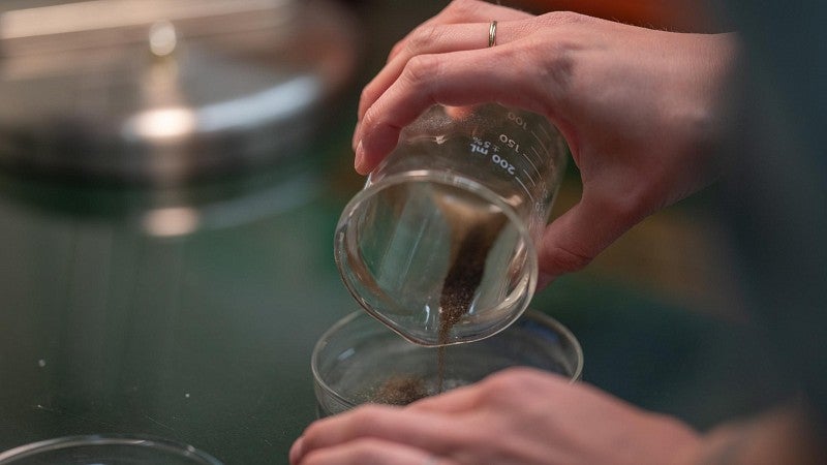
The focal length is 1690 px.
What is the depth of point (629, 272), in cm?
71.2
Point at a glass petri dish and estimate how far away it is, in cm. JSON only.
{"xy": [428, 368], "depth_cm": 62.2}
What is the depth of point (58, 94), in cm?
80.6
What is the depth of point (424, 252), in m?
0.604
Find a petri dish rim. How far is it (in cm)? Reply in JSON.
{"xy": [529, 312], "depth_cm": 62.3}
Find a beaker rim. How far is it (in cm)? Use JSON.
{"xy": [451, 182], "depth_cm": 51.6}
